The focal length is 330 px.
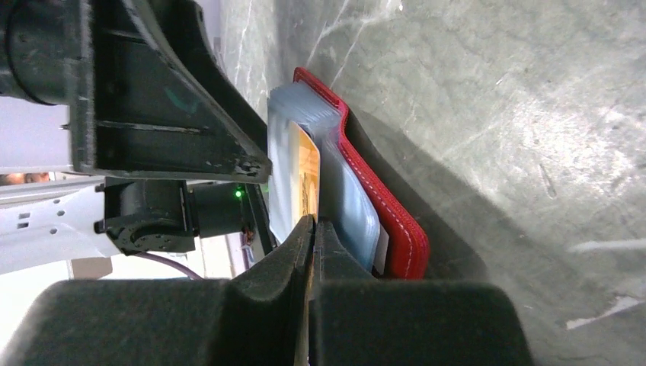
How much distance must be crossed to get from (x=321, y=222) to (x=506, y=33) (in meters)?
0.09

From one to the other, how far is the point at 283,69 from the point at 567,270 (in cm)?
21.7

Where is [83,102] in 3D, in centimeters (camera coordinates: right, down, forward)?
(-10.3, -3.3, 13.7)

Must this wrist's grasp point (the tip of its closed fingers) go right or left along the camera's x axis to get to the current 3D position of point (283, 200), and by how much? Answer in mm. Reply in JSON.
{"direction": "left", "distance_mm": 21}

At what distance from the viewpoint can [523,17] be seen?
0.08 metres

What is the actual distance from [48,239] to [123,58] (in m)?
0.26

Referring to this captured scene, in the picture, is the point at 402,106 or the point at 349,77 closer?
the point at 402,106

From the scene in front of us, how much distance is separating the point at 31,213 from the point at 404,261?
368mm

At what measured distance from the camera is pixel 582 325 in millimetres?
74

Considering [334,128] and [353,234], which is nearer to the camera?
[353,234]

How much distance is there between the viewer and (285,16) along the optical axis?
0.23m

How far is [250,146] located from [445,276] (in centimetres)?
10.8

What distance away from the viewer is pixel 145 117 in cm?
15.4

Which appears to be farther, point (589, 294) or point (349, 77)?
point (349, 77)

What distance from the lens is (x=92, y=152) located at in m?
0.14

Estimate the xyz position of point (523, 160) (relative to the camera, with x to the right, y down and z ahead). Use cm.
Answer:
(4.9, -0.5, 8.2)

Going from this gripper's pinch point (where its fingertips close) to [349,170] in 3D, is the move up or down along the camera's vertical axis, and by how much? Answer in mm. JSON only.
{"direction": "up", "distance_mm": 23}

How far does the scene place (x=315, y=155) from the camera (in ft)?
0.48

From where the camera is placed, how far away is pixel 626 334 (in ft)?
0.22

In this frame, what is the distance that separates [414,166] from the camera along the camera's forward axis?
121mm

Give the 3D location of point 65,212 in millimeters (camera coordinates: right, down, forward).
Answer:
(-255, 30, 317)

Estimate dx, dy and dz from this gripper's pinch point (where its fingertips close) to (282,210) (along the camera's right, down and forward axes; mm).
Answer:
(-22, -2, 50)

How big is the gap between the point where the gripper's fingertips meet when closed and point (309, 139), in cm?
3.8

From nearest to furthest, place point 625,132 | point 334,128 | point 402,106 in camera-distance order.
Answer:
point 625,132, point 402,106, point 334,128

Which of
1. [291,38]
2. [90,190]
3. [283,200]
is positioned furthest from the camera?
[90,190]

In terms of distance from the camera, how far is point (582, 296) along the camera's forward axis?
73mm

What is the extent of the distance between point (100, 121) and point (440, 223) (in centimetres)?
14.9
